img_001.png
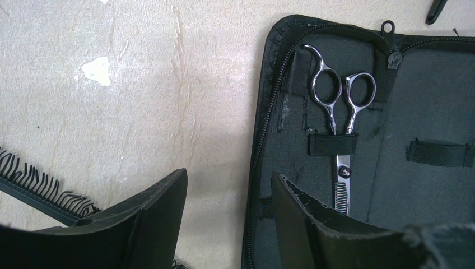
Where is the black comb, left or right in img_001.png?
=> left
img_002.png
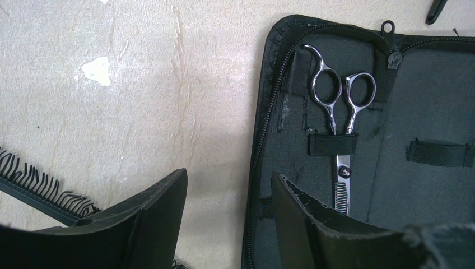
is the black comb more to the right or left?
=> left
